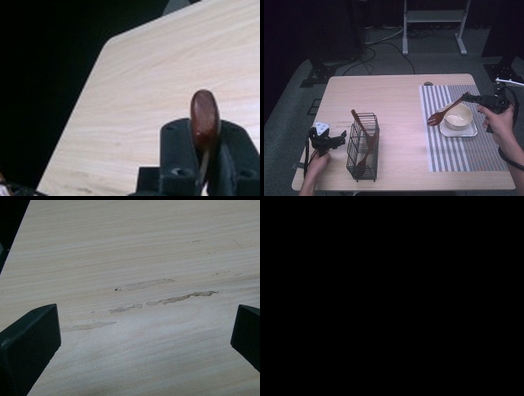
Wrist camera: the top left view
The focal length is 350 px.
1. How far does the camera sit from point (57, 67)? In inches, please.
Point (57, 67) sits about 54.5 in away.
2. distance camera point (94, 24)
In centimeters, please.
149.5 cm from the camera.
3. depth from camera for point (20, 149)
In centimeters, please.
Roughly 127.5 cm.
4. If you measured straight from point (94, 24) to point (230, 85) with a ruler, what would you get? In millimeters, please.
1145 mm or so.
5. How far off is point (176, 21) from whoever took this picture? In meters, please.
0.606 m or so.
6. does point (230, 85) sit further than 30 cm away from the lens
Yes.
